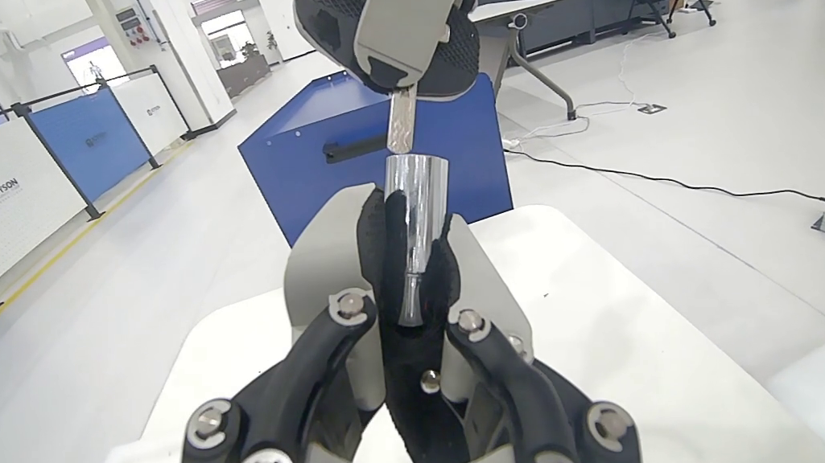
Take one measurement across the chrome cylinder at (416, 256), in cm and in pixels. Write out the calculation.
True span ≈ 5.0 cm
Edges: (416, 154), (416, 325)
Apparent span = 325 − 154 = 171 px
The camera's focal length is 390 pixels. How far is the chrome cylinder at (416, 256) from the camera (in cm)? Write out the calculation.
Depth = focal length × true span ÷ apparent span = 390 × 5.0 ÷ 171 = 11.4 cm
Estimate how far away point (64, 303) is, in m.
2.25
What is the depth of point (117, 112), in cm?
441.6
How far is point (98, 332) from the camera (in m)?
1.84
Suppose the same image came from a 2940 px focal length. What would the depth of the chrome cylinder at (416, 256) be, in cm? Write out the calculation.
Depth = focal length × true span ÷ apparent span = 2940 × 5.0 ÷ 171 = 86.0 cm
